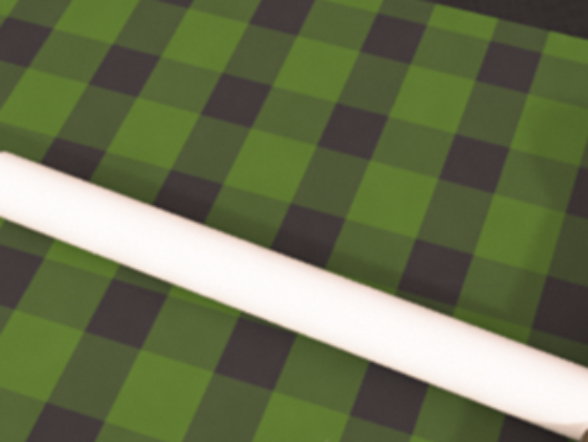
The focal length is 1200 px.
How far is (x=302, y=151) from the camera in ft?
1.69

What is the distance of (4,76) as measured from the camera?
0.55m

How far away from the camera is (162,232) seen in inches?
18.49

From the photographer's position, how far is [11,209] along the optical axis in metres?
0.49

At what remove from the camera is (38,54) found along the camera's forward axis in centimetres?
55.6

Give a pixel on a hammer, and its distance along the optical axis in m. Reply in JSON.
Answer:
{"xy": [412, 344], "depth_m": 0.437}

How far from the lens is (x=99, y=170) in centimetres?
51.9

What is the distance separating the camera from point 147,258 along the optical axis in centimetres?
47.1
